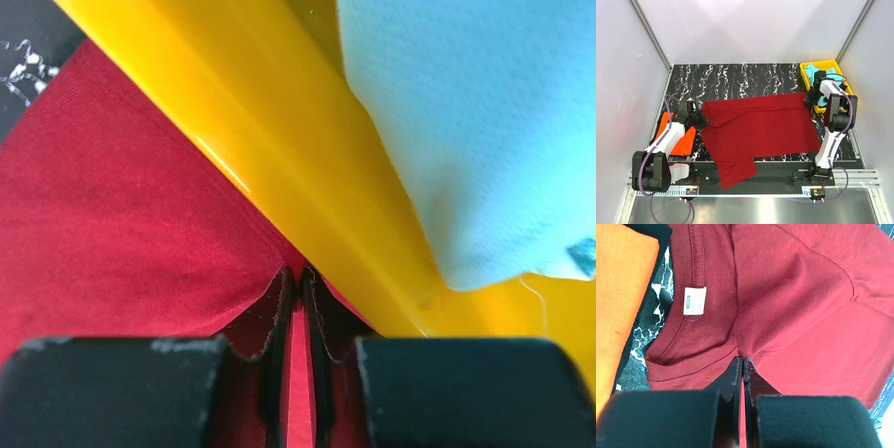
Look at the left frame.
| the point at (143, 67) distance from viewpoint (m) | 0.076 |
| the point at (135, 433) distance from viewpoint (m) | 0.029 |
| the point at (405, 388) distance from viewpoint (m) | 0.032 |
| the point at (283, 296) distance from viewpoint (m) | 0.113 |
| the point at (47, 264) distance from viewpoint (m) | 0.187 |
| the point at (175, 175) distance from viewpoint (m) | 0.140 |
